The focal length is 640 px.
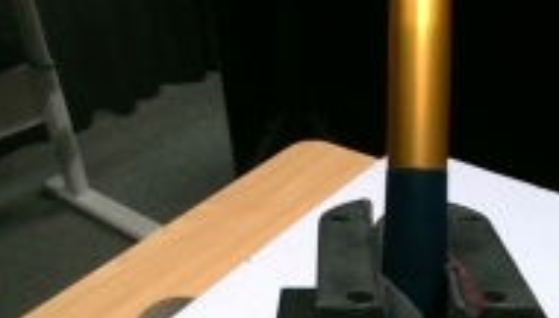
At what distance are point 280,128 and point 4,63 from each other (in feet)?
2.86

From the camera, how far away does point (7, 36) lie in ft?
5.54

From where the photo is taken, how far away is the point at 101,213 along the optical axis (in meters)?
1.74

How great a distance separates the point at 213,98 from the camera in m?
2.46

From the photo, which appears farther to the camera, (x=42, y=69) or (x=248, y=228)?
(x=42, y=69)

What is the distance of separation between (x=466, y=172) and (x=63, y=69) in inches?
73.87

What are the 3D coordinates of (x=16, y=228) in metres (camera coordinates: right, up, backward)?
(-0.695, -0.188, -1.742)

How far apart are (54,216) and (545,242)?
1.58 metres

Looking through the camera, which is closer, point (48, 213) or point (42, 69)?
point (42, 69)

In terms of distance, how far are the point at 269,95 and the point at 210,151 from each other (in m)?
0.90

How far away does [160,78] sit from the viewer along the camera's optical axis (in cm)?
245.4

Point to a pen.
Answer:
(419, 136)

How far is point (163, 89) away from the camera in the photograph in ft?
8.23

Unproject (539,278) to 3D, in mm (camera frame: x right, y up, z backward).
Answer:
(161, -73, -377)

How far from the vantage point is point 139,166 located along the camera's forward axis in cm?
201.3

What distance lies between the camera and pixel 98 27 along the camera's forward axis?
7.243 feet

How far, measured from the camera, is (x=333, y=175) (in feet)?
1.78
